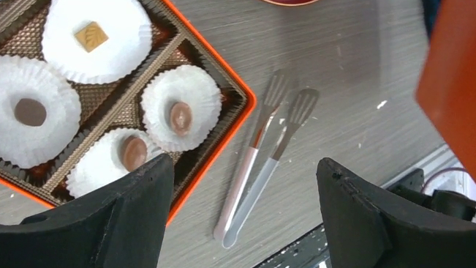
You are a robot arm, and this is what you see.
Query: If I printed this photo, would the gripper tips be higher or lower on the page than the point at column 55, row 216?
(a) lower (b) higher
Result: (b) higher
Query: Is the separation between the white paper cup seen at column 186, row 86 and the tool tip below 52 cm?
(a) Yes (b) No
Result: (a) Yes
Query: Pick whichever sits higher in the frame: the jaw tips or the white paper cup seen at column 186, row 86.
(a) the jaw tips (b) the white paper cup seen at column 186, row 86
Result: (b) the white paper cup seen at column 186, row 86
